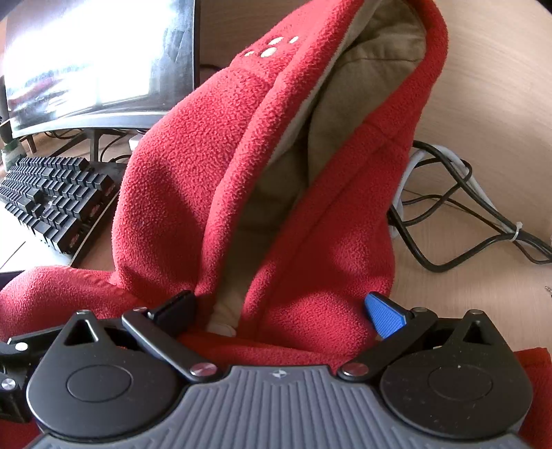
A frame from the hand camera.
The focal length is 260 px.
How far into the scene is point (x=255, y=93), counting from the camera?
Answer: Approximately 0.100 m
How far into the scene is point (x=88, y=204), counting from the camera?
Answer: Approximately 0.211 m
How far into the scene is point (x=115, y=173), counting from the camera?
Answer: Approximately 0.234 m
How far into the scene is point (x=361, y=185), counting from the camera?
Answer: Approximately 0.126 m
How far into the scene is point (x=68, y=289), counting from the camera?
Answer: Approximately 0.096 m
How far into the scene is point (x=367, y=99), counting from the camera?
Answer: Approximately 0.108 m
